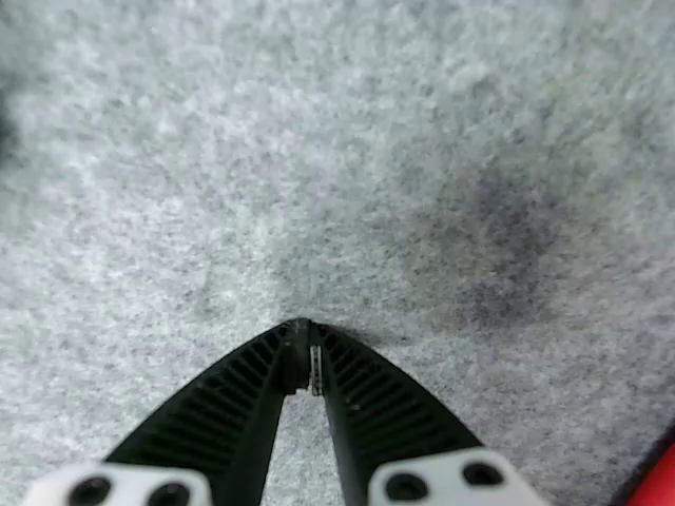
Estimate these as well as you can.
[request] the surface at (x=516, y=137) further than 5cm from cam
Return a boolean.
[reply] True
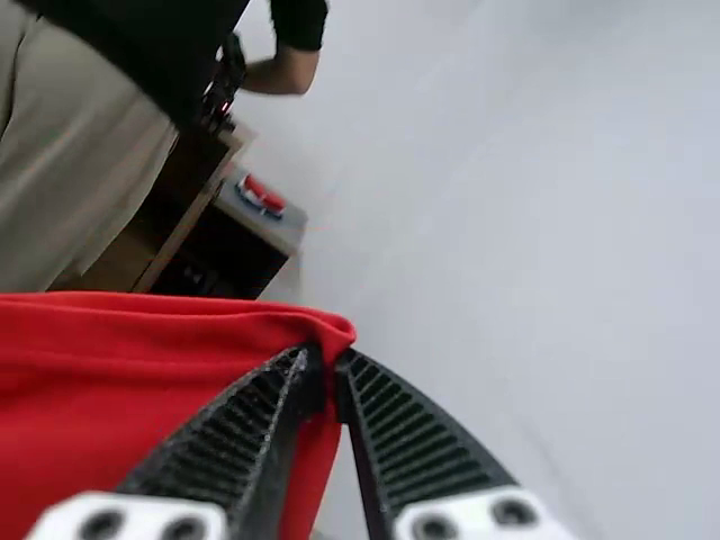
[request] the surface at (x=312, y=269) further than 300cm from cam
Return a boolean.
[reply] False
